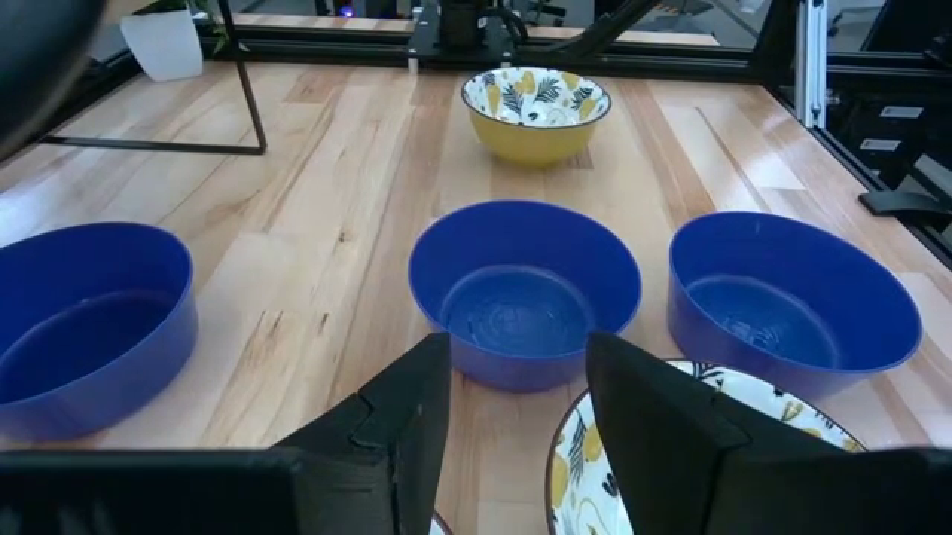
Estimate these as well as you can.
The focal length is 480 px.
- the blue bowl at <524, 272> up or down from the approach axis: Down.
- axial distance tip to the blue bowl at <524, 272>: 7.8 inches.
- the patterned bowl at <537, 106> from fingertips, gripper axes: Right: 1.7 inches, up: 1.9 inches and forward: 14.9 inches.
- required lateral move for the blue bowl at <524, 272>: Right.
